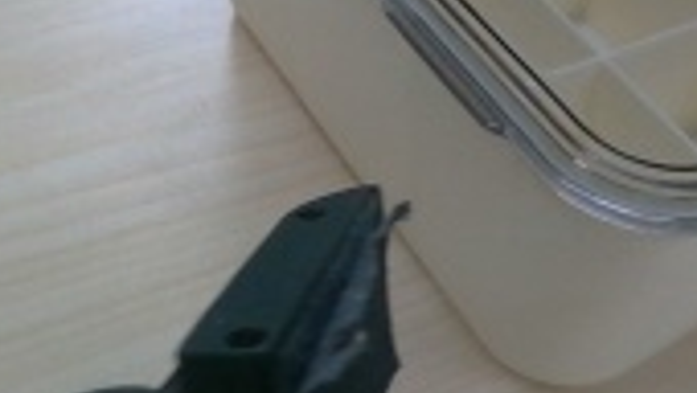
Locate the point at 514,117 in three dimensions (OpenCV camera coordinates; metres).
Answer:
(0.031, -0.015, 0.164)

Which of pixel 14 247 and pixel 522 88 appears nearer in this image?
pixel 522 88

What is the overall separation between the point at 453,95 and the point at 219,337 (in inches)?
4.51

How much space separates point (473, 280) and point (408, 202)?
0.097 ft

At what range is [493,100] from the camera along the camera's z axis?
16.7 cm

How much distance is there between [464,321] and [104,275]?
0.089 m

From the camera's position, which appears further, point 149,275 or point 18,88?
point 18,88

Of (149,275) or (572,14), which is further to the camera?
(572,14)

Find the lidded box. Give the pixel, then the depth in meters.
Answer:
(657, 210), 0.151 meters

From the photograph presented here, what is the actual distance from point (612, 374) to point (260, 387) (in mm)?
167

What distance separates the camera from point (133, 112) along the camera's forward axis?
0.886ft

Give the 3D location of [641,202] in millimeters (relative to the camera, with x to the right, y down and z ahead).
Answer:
(52, 1, 151)

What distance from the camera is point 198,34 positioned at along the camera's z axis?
11.55 inches

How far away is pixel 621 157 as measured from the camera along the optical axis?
156mm

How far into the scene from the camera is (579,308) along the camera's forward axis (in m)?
0.186

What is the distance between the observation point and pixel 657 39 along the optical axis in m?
0.232

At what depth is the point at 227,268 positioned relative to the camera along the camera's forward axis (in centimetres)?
23.7

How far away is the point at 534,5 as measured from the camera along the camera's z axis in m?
0.244
